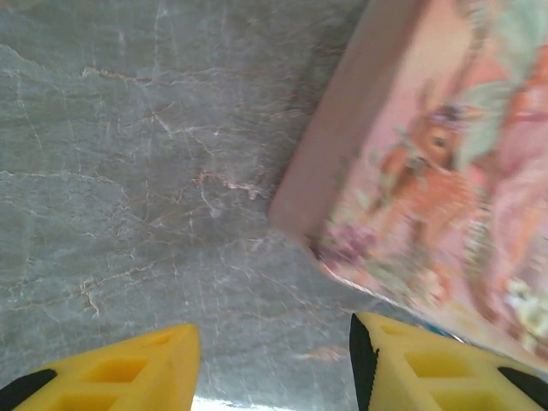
forward distance from the fingertips along the gripper's pointing direction to the pink illustrated box at x=412, y=192 (cm): 5.4
left-right and up-down from the tool axis to the pink illustrated box at x=412, y=192 (cm): right by 5.4 and up by 1.9
